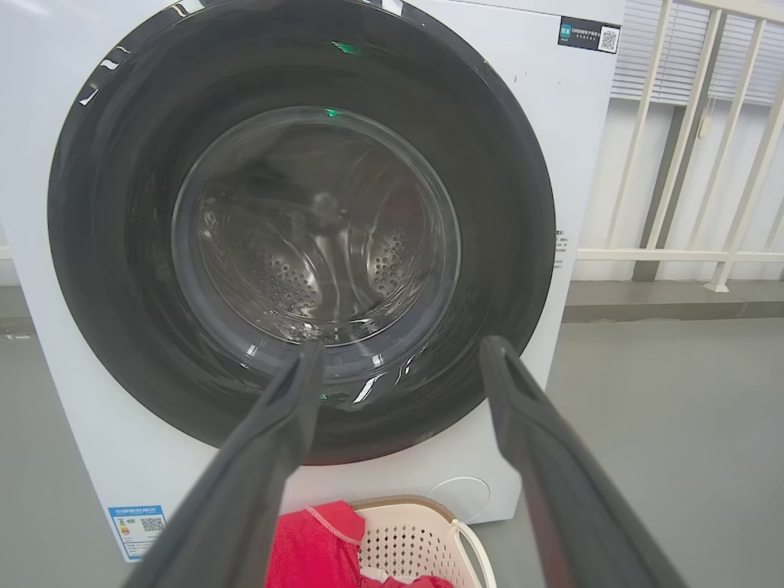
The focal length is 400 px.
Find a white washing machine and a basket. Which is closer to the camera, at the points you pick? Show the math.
White washing machine: pixel (291, 170), depth ~ 40.2 cm
Basket: pixel (412, 545), depth ~ 54.3 cm
Comparison: 40.2 < 54.3
Closer to the camera: white washing machine
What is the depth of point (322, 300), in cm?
47.8
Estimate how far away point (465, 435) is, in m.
0.521
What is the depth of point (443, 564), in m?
0.542
